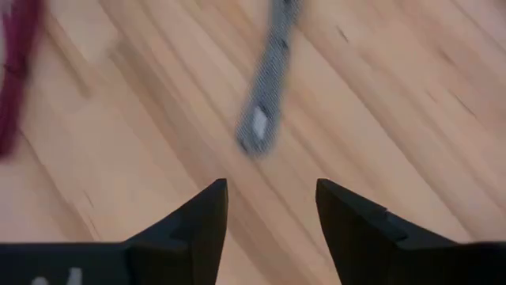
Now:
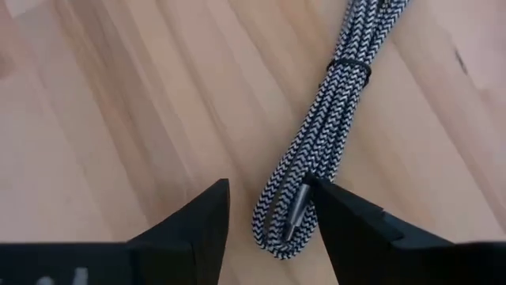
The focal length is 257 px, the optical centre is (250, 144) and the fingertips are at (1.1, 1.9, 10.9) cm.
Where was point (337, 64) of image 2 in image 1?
[268, 44]
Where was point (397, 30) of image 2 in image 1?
[302, 21]
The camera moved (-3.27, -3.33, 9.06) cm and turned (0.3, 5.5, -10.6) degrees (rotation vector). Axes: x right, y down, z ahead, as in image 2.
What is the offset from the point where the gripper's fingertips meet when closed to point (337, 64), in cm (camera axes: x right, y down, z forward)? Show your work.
Match in image 1: (268, 44)
Lens distortion: small
Without the rotation = (268, 44) rotated by (-0.3, -5.5, 10.6) degrees = (261, 49)
Disparity in x = 261 - 337 = -76 px
Pixels from centre = 261 - 250 = 11 px
Depth = (focal length · move right - pixels from centre · move ahead) / disparity = (257 · (-3.27) - 11 · 9.06) / (-76) = (-840.39 - 99.66) / (-76) = -940.05 / (-76) = 12.4 cm
Right of the camera = (x - centre x) · depth / focal length = (337 - 250) · 12.4 / 257 = 4.2 cm
Down from the camera = (y - centre y) · depth / focal length = (64 - 144) · 12.4 / 257 = -3.9 cm
From the fingertips = (right, down, depth) - fingertips = (4.2, -3.9, 12.4) - (1.1, 1.9, 10.9) = (3.1, -5.8, 1.5) cm
Is that point where the fingertips would close? no
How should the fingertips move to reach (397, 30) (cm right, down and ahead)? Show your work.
Match in image 1: (302, 21)
Lens distortion: small
Without the rotation = (302, 21) rotated by (-0.3, -5.5, 10.6) degrees = (298, 34)
Disparity in x = 298 - 397 = -99 px
Pixels from centre = 298 - 250 = 48 px
Depth = (focal length · move right - pixels from centre · move ahead) / disparity = (257 · (-3.27) - 48 · 9.06) / (-99) = (-840.39 - 434.88) / (-99) = -1275.27 / (-99) = 12.9 cm
Right of the camera = (x - centre x) · depth / focal length = (397 - 250) · 12.9 / 257 = 7.4 cm
Down from the camera = (y - centre y) · depth / focal length = (30 - 144) · 12.9 / 257 = -5.7 cm
From the fingertips = (right, down, depth) - fingertips = (7.4, -5.7, 12.9) - (1.1, 1.9, 10.9) = (6.3, -7.6, 2.0) cm
Is that point where the fingertips would close? no
